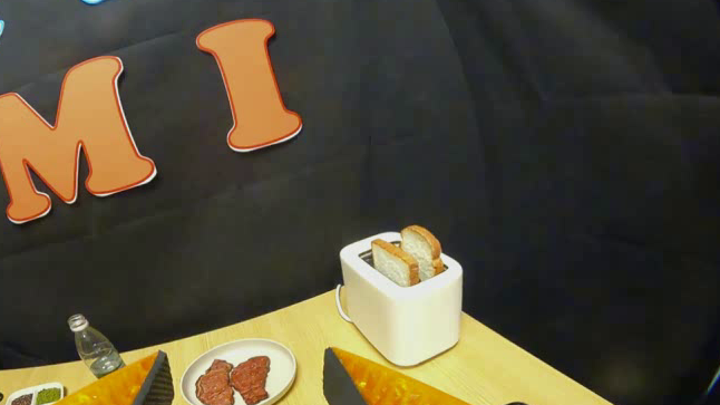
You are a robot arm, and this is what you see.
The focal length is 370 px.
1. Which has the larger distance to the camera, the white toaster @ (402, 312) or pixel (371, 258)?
pixel (371, 258)
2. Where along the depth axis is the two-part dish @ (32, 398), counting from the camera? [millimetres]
386mm
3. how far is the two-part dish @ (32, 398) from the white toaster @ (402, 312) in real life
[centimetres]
74.4cm
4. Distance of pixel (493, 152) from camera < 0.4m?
nope
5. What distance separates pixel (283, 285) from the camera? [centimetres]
79.4cm
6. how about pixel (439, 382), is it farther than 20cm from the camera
yep
